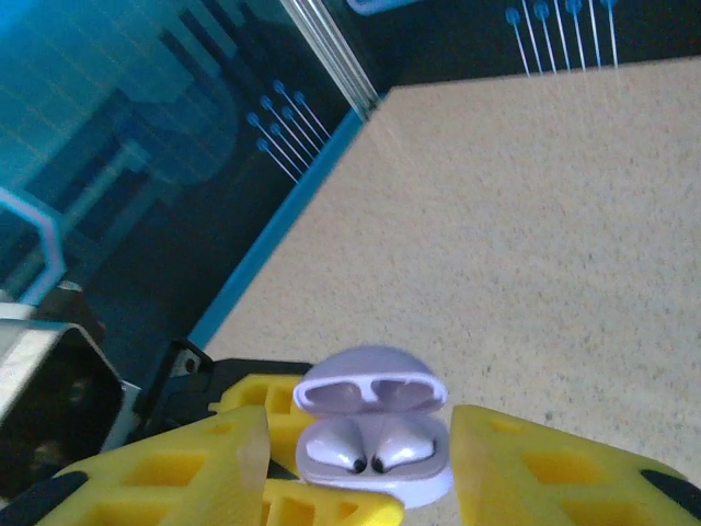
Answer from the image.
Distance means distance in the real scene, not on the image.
(1) Please estimate how far the spot at pixel (289, 414) lies from the spot at pixel (564, 179). No need to be exact. Write numbers in words.
Solution: Forty-three centimetres.
(2) What is the distance between the camera and the spot at pixel (530, 370)? No need to be exact. Write numbers in words.
Solution: Thirty-seven centimetres.
(3) Depth to the spot at pixel (93, 160), please. No need to be exact. Write numbers in words.
Solution: Fifty-six centimetres.
(4) Can you tell how far the spot at pixel (564, 179) is from the camera? No need to be exact. Write numbers in words.
Solution: Forty-six centimetres.
(5) What's the extra depth of the spot at pixel (153, 217) beyond the spot at pixel (289, 414)? No need to be exact. Write numbers in words.
Solution: Forty-eight centimetres.
(6) distance from the spot at pixel (93, 160) to the spot at pixel (153, 217)? No need to be exact. Write numbers in words.
Solution: Eleven centimetres.
